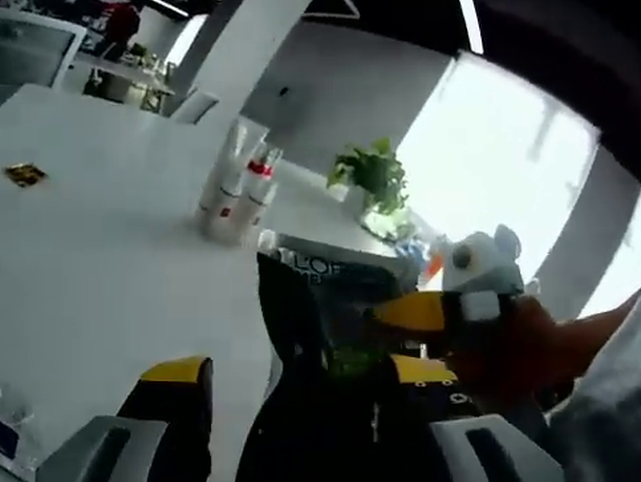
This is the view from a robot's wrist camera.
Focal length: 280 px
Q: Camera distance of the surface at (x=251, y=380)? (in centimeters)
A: The estimated depth of the surface at (x=251, y=380) from the camera is 23.7cm.
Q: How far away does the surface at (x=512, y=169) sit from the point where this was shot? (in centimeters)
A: The range from the camera to the surface at (x=512, y=169) is 204.5cm.
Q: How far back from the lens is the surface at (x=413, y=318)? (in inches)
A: The distance from the camera to the surface at (x=413, y=318) is 6.1in.
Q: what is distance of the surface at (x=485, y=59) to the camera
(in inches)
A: The camera sees the surface at (x=485, y=59) at a depth of 82.4in.
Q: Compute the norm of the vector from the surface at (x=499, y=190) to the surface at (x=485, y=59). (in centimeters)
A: Measured in 3D, the distance from the surface at (x=499, y=190) to the surface at (x=485, y=59) is 142.4cm.
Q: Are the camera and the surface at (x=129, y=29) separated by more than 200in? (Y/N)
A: N
